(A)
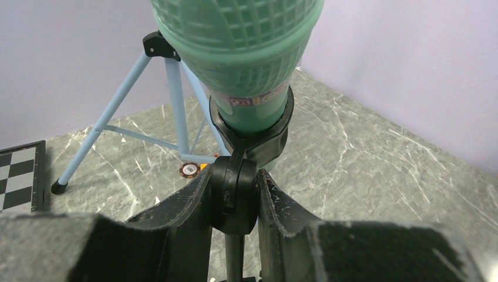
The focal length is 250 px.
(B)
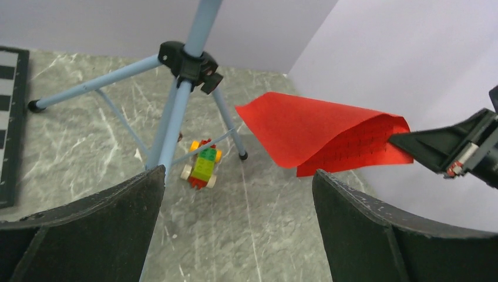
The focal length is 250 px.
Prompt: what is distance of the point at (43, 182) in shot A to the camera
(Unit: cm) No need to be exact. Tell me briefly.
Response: The point at (43, 182) in shot A has a depth from the camera of 43 cm.

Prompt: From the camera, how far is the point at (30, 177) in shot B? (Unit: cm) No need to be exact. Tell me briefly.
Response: From the lens, the point at (30, 177) in shot B is about 36 cm away.

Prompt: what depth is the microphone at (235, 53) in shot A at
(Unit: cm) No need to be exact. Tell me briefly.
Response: From the lens, the microphone at (235, 53) in shot A is about 7 cm away.

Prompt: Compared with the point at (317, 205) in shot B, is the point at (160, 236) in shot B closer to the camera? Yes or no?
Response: no

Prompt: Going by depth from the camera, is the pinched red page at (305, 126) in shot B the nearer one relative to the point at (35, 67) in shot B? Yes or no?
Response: yes

